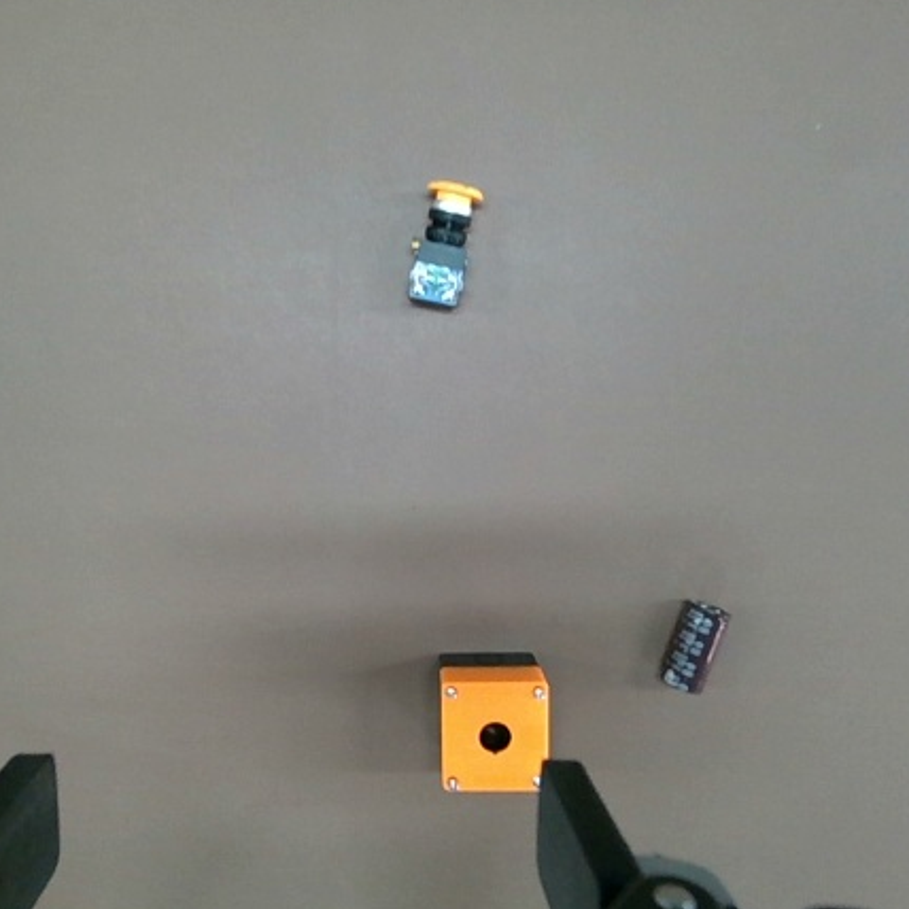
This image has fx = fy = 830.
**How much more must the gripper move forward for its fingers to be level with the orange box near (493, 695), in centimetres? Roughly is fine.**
It's 38 centimetres.

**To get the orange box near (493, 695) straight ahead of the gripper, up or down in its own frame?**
It's down.

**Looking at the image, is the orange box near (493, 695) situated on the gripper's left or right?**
Going by the photo, right.

